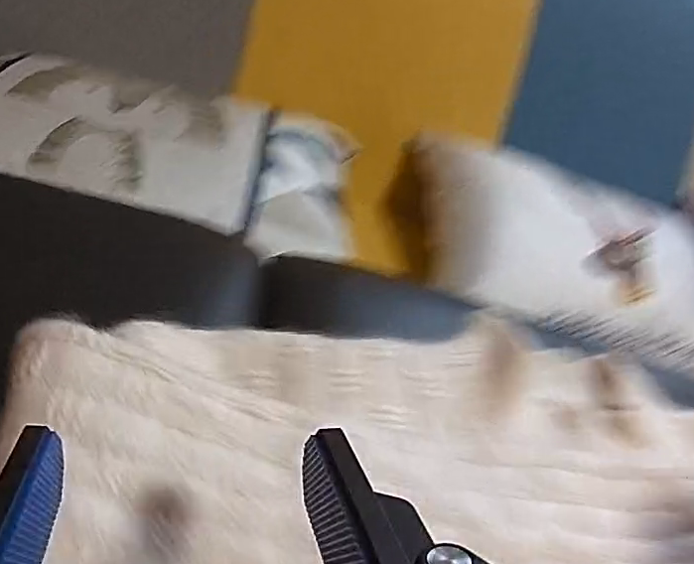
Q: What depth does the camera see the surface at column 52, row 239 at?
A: 11.6 inches
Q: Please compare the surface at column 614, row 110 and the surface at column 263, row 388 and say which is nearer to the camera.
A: the surface at column 263, row 388
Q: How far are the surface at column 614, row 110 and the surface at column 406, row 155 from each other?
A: 13.2 inches
